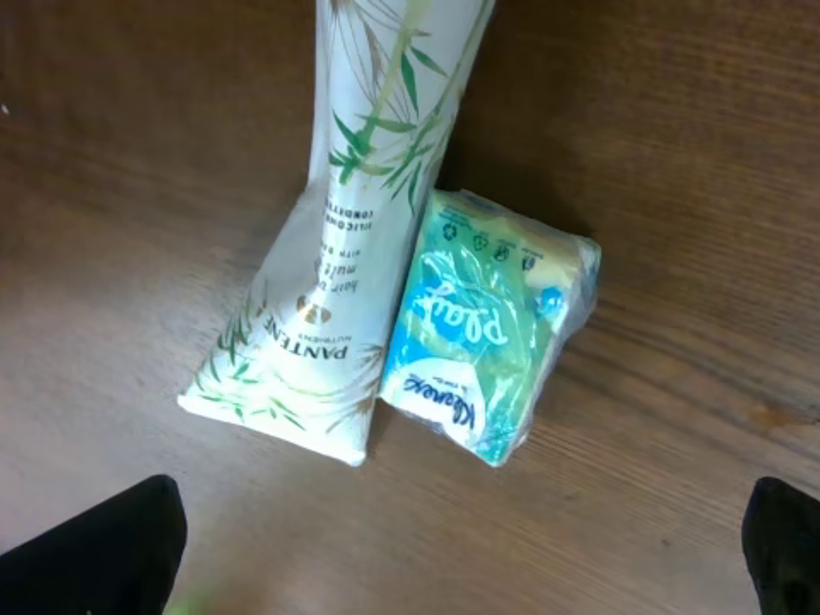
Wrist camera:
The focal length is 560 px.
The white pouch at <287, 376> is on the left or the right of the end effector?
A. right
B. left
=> B
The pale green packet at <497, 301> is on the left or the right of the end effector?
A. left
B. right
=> B
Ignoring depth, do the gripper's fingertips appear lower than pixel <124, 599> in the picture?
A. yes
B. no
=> B
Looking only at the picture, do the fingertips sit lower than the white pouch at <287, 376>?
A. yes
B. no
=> A
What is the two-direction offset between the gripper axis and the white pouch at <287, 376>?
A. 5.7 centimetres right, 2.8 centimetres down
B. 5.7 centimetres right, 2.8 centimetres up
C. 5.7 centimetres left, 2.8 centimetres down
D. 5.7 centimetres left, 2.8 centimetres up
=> C
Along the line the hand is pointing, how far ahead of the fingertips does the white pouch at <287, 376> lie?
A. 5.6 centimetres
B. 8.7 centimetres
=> B
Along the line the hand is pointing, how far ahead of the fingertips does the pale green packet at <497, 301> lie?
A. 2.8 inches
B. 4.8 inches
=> A
